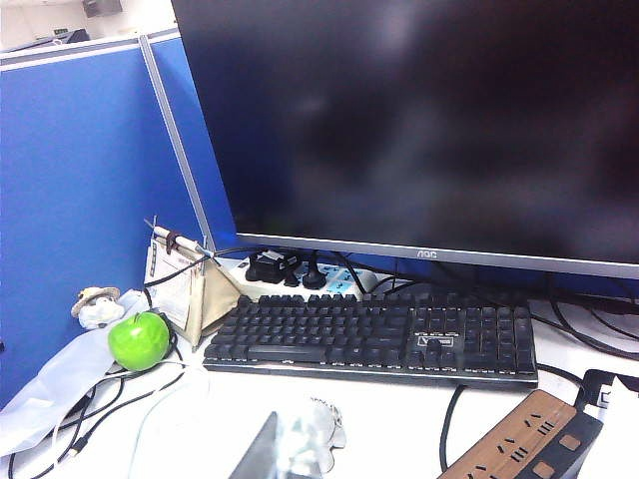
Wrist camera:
> If I wanted my jaws lined up with the brown power strip located at (519, 445), how far would I slide sideways?
right 7.1 in
> How far ahead of your fingertips is the brown power strip located at (519, 445), counting only the way the gripper faces?
7.7 in
> Up or down, going by the wrist camera, to point the end effector at the brown power strip located at (519, 445)?
down
